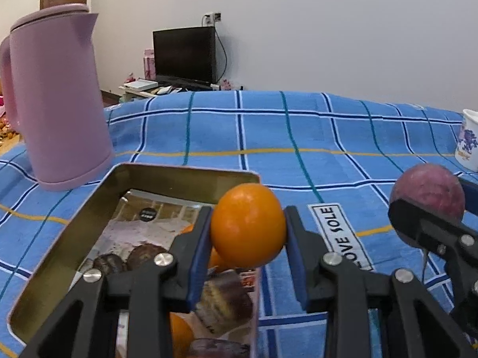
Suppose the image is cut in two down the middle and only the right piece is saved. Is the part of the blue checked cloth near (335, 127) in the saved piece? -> yes
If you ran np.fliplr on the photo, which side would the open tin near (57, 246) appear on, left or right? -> right
